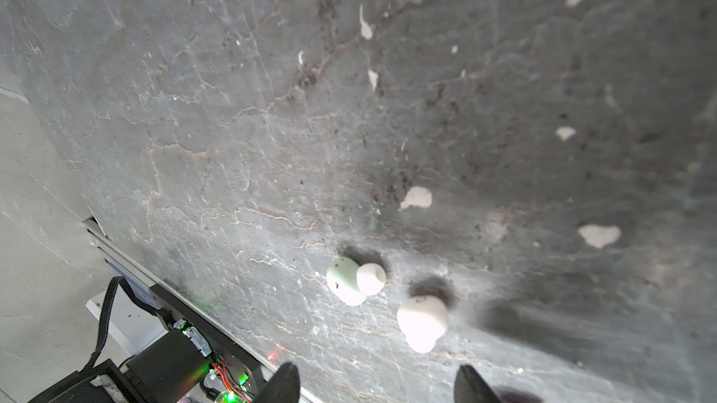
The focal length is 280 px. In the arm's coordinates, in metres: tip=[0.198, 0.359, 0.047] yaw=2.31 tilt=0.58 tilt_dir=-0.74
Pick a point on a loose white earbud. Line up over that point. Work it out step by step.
Loose white earbud: pixel (422, 320)
Spot straight below the gripper: (406, 328)
Error right in the image ≈ 0.005 m
Error up in the image ≈ 0.006 m
Image right, in the arm's axes = (cos(yaw), sin(yaw)) = (cos(2.31), sin(2.31)) = (-0.674, 0.739)
Image up, in the arm's axes = (-sin(yaw), cos(yaw)) = (-0.739, -0.674)
Move = error right × image right + error up × image up = 0.005 × (-0.674, 0.739) + 0.006 × (-0.739, -0.674) = (-0.008, 0.000) m
Target = tip + move = (0.198, 0.359) + (-0.008, 0.000) = (0.190, 0.359) m
Distance to move = √((-0.008)² + 0.000²) = 0.008 m
Already lined up (within 0.02 m)? 0.008 < 0.02, so yes
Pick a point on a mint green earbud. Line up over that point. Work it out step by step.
Mint green earbud: pixel (346, 281)
Spot straight below the gripper: (406, 328)
Error right in the image ≈ -0.029 m
Error up in the image ≈ 0.011 m
Image right, in the arm's axes = (cos(yaw), sin(yaw)) = (cos(2.31), sin(2.31)) = (-0.674, 0.739)
Image up, in the arm's axes = (-sin(yaw), cos(yaw)) = (-0.739, -0.674)
Move = error right × image right + error up × image up = -0.029 × (-0.674, 0.739) + 0.011 × (-0.739, -0.674) = (0.011, -0.029) m
Target = tip + move = (0.198, 0.359) + (0.011, -0.029) = (0.209, 0.330) m
Distance to move = √(0.011² + (-0.029)²) = 0.031 m
Already lined up (within 0.02 m)? 0.031 ≥ 0.02, so no
